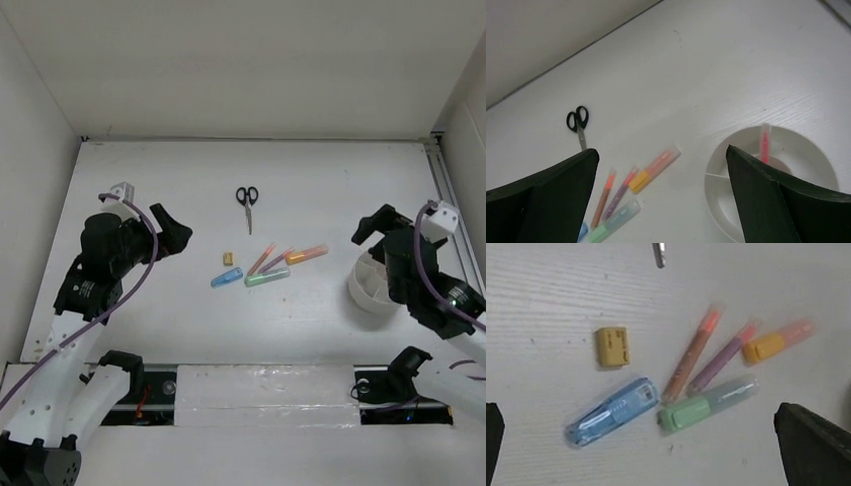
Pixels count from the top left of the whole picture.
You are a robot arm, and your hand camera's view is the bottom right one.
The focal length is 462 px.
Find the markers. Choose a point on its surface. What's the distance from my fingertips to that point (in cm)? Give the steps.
Where the fingertips would meet: at (638, 412), depth ~ 14.9 cm
Markers: at (612, 412), depth ~ 37.2 cm
Forward = object depth - fingertip depth = 37.2 - 14.9 = 22.3 cm
Right of the fingertips ~ -3.0 cm
Down from the fingertips ~ 2.4 cm
Total distance = sqrt(forward**2 + right**2 + down**2) = sqrt(22.3**2 + (-3.0)**2 + 2.4**2) = 22.6 cm
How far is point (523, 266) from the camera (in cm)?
36.1
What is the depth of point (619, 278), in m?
0.41
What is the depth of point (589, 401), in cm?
37.5
